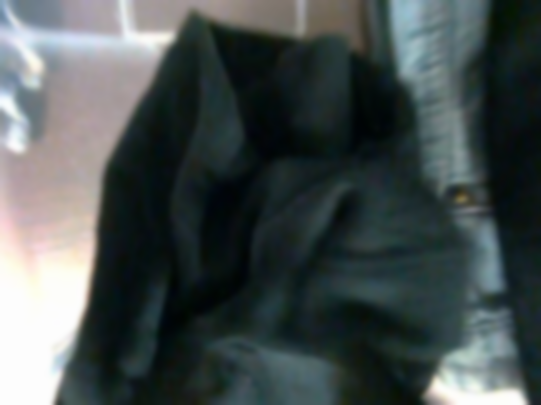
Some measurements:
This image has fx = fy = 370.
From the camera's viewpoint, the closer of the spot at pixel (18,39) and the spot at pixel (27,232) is the spot at pixel (18,39).
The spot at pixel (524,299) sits 11.5 cm from the camera.
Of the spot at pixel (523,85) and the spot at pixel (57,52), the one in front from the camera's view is the spot at pixel (523,85).
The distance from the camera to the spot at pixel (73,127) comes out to 17.7 cm.
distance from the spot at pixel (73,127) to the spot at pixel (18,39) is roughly 4.1 cm
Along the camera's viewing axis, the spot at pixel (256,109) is 12.9 cm out.
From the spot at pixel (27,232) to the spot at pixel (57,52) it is 9.4 cm.
